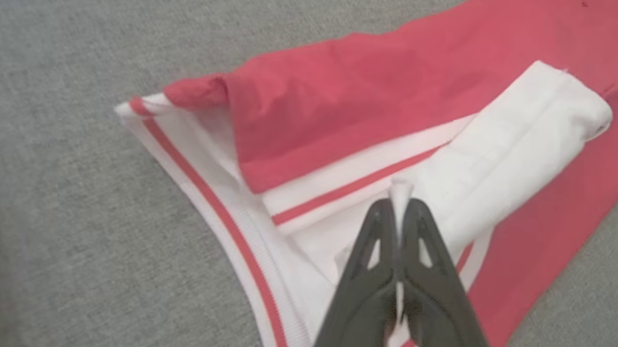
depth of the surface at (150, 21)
The distance from the camera to the surface at (150, 21) is 7.5 inches.
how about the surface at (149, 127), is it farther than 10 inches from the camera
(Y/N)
N
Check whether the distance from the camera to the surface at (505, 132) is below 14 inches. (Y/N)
Y
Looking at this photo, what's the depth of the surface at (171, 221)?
Looking through the camera, the surface at (171, 221) is about 6.3 inches away.
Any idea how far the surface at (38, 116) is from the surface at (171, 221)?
The surface at (38, 116) and the surface at (171, 221) sit about 2.2 inches from each other.
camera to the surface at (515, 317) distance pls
The depth of the surface at (515, 317) is 7.2 inches.
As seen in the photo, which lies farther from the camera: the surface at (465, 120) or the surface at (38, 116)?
Of the surface at (465, 120) and the surface at (38, 116), the more distant from the viewpoint is the surface at (465, 120).
